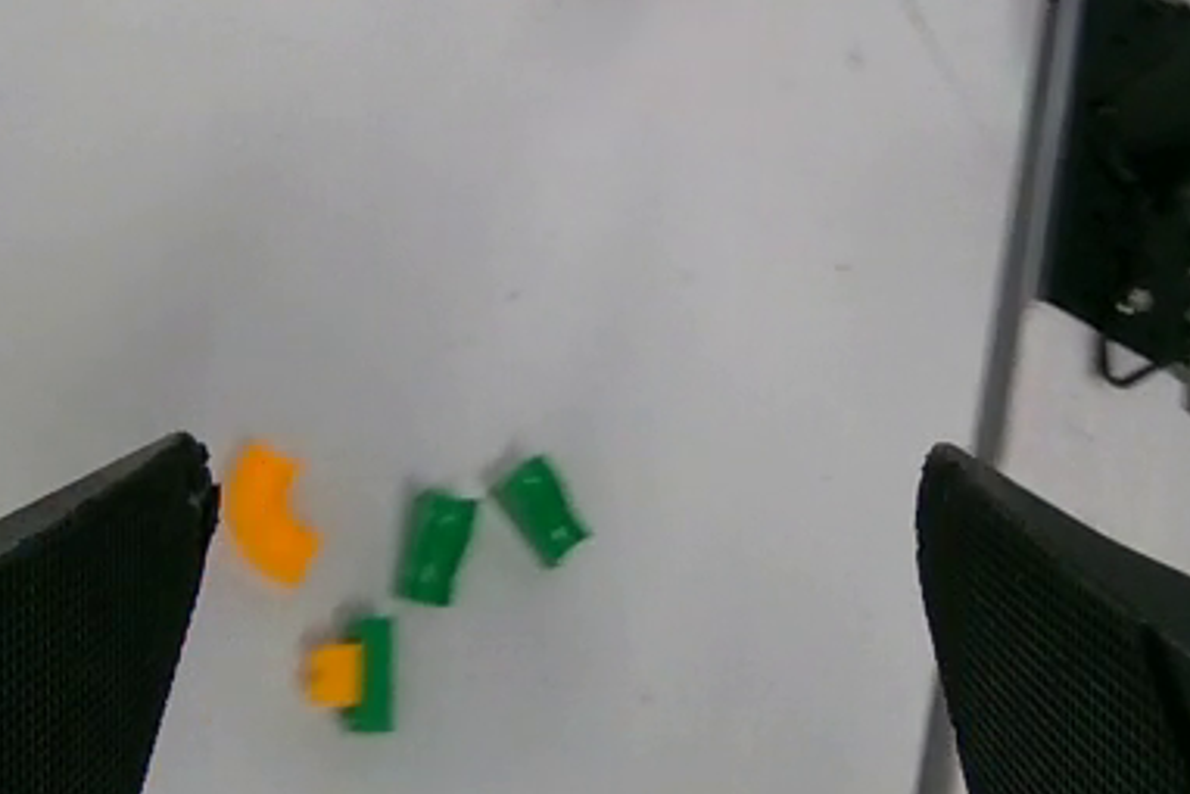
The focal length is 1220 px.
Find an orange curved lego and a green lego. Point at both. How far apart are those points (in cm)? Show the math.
Orange curved lego: pixel (275, 540), depth ≈ 34.4 cm
Green lego: pixel (531, 493), depth ≈ 37.9 cm
Difference across the image ≈ 7.1 cm
Depth difference = 37.9 - 34.4 = 3.5 cm
Distance = √(difference across the image² + depth difference²) = √(7.1² + 3.5²) = 7.9 cm
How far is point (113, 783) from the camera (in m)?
0.12
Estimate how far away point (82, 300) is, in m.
0.34
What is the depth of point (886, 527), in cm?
44.9
